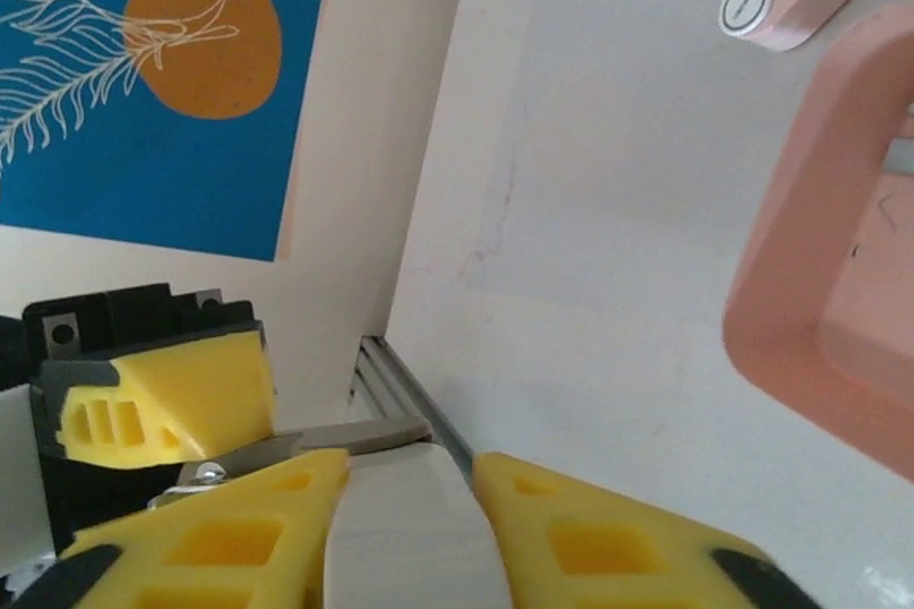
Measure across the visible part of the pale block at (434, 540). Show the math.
True size ≈ 1.7 cm
Edges: (329, 540), (494, 540)
Size in the image = 494 − 329 = 165 px
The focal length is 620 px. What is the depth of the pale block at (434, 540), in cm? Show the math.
Distance from the camera = focal length × true size / size in the image = 620 × 1.7 / 165 = 6.4 cm
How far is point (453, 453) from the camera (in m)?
0.50
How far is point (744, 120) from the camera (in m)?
0.29
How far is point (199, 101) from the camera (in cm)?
65.8
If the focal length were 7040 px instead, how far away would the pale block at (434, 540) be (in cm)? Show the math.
Distance from the camera = focal length × true size / size in the image = 7040 × 1.7 / 165 = 72.5 cm
